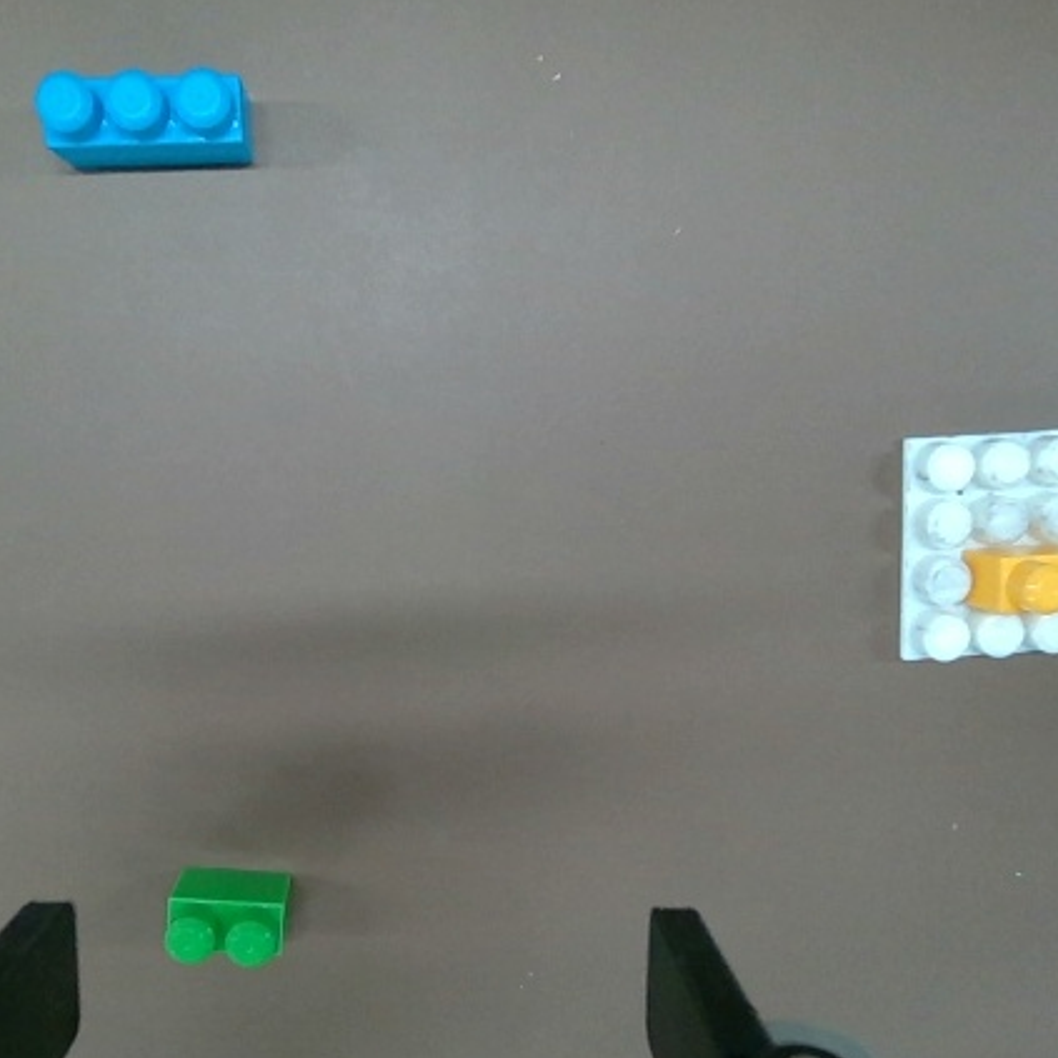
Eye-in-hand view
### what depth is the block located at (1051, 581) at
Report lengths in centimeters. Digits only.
49.7

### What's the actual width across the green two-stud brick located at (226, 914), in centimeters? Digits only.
6.6

